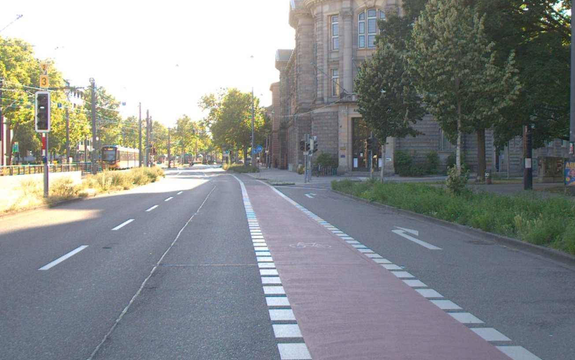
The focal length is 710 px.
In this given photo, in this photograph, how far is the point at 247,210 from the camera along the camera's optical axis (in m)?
22.5

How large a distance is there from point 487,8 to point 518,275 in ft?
64.8

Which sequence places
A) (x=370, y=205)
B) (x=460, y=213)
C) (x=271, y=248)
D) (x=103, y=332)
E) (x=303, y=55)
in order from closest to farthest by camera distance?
1. (x=103, y=332)
2. (x=271, y=248)
3. (x=460, y=213)
4. (x=370, y=205)
5. (x=303, y=55)

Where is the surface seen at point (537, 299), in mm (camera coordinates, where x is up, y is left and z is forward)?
(-1332, -2922, 8176)

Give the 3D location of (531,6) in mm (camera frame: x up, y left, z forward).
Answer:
(6343, -9366, 26722)

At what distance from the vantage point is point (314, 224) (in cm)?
1754

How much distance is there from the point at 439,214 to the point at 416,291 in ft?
37.3

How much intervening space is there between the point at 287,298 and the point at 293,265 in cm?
250

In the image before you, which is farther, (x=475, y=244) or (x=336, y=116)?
(x=336, y=116)

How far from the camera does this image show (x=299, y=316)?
277 inches

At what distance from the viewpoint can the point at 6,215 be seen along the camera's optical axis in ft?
59.6

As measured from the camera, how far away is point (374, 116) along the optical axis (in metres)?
38.2

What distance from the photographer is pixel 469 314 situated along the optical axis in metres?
7.19

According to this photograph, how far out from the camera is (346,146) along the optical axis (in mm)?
69200

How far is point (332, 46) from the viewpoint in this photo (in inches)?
2850

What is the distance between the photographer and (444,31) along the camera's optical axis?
22660 mm

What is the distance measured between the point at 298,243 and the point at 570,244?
15.9 feet

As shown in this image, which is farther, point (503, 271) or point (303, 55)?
point (303, 55)

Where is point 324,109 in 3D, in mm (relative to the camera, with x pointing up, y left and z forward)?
(6832, -3783, 72046)

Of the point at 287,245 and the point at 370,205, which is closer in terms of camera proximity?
the point at 287,245

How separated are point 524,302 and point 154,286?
4356 millimetres

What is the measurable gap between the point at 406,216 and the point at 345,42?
51.2 metres

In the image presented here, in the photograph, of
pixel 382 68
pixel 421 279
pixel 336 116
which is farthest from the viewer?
pixel 336 116
